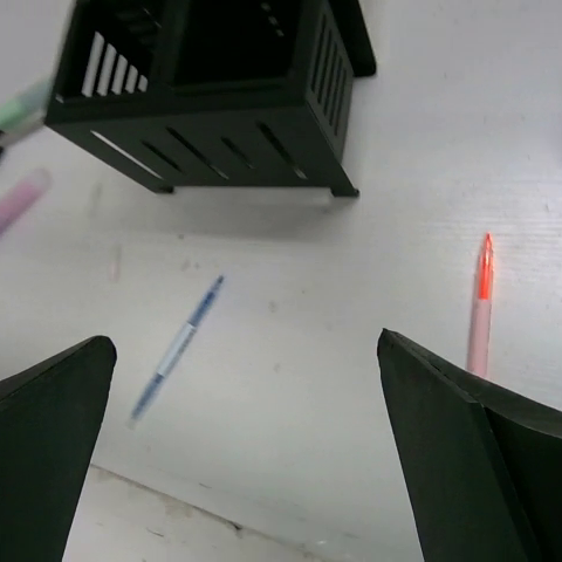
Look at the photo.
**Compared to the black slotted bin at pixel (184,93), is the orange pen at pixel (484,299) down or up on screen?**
down

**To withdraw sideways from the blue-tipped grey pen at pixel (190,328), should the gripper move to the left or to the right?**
right

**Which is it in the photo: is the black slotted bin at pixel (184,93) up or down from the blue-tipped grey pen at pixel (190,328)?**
up

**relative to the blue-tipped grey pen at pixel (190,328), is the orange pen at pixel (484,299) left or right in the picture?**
right

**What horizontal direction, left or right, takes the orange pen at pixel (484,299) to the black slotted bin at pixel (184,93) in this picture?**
left

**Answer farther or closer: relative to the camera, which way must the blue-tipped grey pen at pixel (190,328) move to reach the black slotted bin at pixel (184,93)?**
closer

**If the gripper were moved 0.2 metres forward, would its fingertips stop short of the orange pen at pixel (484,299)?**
no

